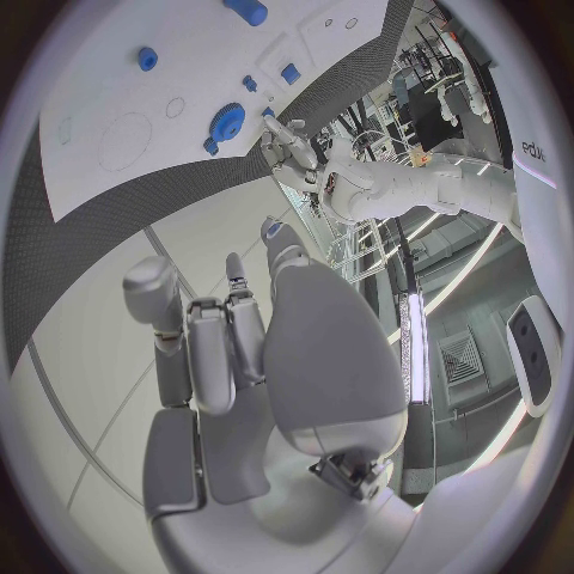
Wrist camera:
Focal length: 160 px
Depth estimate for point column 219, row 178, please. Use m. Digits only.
0.382

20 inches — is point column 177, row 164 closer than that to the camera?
Yes.

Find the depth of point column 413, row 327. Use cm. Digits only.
52.3

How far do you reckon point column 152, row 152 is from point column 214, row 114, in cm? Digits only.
9.6

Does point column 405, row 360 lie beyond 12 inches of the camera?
Yes.

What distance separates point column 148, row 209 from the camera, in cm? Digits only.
23.0

